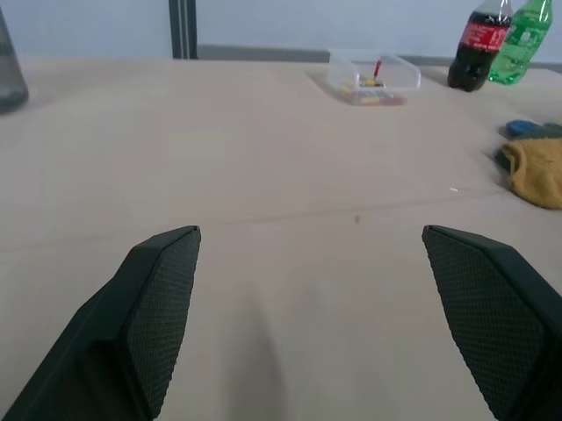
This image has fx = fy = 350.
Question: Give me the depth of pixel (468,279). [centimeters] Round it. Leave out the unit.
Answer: 8

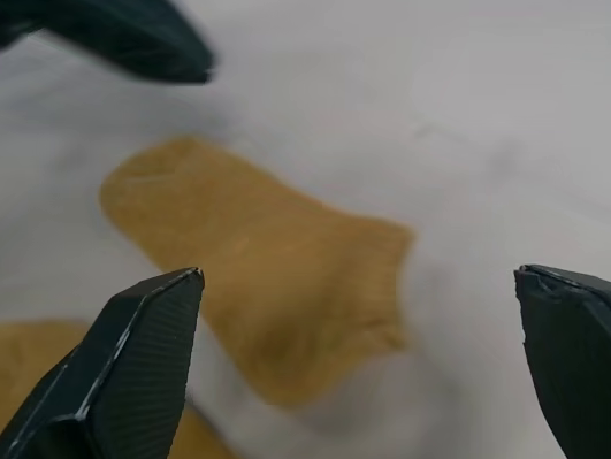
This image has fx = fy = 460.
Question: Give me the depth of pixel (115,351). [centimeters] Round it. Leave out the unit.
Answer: 6

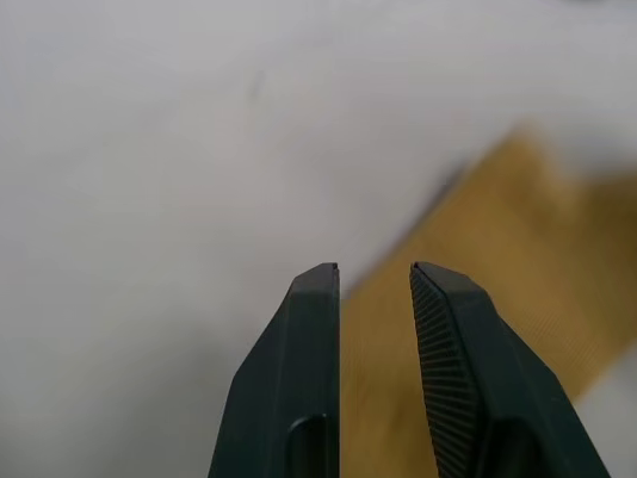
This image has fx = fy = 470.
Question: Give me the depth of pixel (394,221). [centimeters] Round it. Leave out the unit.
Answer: 18

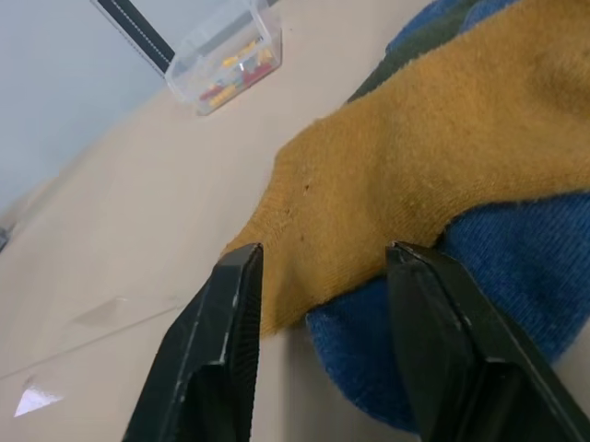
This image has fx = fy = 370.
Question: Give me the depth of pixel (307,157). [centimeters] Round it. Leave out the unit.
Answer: 15

